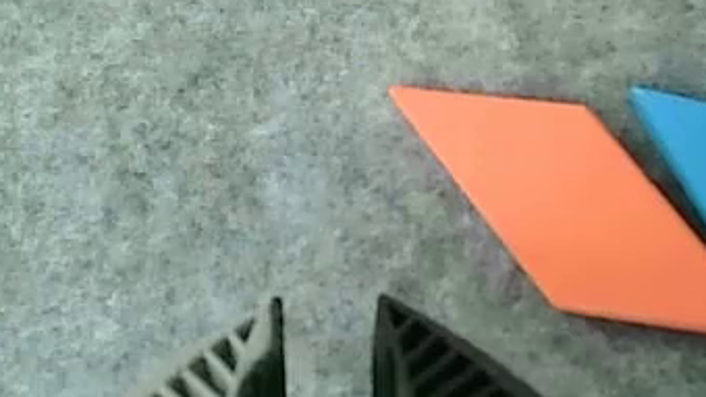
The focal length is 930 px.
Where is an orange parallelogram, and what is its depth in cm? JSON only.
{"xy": [578, 213], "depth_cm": 15.2}
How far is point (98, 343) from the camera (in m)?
0.168
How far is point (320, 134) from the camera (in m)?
0.168
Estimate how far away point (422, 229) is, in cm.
16.2
